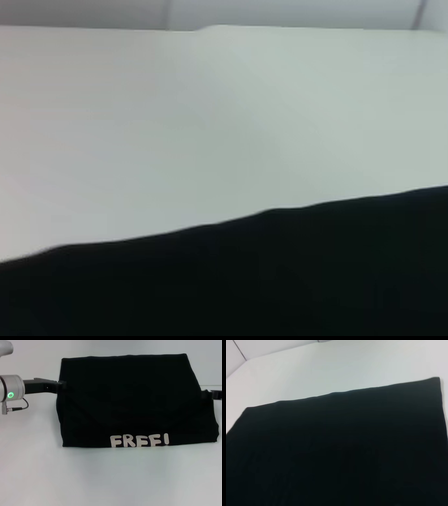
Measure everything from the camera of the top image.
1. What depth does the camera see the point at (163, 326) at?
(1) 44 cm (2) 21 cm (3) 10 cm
(1) 44 cm
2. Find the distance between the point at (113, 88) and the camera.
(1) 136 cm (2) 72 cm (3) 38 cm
(2) 72 cm
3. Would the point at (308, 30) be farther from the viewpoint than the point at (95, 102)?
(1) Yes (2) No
(1) Yes
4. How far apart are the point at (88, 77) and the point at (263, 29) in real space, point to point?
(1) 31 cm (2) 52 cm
(1) 31 cm
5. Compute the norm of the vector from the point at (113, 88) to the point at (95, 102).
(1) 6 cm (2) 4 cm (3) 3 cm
(2) 4 cm
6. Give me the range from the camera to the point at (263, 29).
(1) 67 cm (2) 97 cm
(2) 97 cm
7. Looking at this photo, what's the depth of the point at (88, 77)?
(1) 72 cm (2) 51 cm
(1) 72 cm
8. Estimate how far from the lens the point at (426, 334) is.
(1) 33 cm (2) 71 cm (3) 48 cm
(3) 48 cm
